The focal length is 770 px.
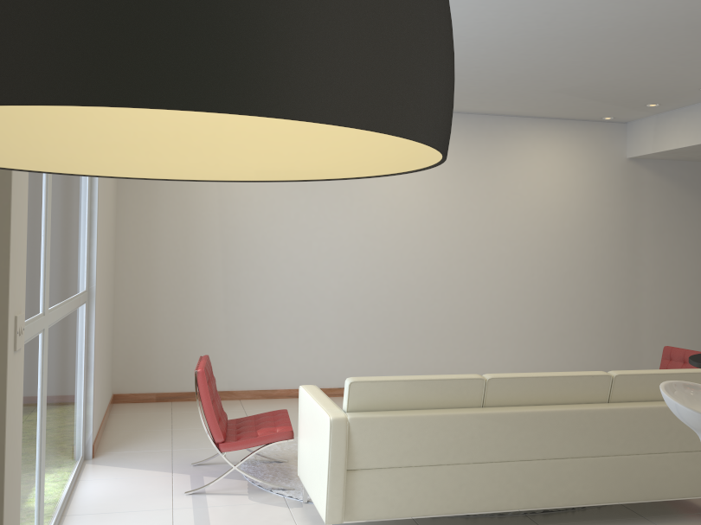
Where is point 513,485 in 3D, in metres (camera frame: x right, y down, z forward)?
(0.91, 1.25, 4.33)

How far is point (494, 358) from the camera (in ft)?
29.0

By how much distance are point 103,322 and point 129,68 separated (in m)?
6.39

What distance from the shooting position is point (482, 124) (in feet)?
28.7

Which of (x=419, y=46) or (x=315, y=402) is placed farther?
(x=315, y=402)

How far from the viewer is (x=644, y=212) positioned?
30.3 ft

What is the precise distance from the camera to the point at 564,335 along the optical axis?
9.03 m

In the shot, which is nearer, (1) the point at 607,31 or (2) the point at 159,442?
(1) the point at 607,31

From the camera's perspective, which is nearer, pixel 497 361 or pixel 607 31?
pixel 607 31

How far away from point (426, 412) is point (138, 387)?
460 centimetres

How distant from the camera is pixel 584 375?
4.37 meters

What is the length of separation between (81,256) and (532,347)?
544 centimetres

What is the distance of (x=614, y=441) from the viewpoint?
442 centimetres

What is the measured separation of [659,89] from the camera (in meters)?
7.29

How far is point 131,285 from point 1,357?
19.1 ft

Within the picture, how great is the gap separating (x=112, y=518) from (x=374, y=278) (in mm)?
4446

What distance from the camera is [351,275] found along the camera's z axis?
842 centimetres

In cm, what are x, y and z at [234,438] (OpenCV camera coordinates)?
(-78, 119, 520)

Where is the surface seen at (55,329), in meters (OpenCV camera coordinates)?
(-1.62, 0.37, 4.25)

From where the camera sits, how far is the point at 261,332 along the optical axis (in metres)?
8.21

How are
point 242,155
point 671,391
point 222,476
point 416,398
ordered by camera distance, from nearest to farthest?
point 242,155, point 671,391, point 416,398, point 222,476

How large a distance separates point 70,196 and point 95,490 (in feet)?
6.35

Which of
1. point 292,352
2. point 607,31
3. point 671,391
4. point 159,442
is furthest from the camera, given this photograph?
point 292,352
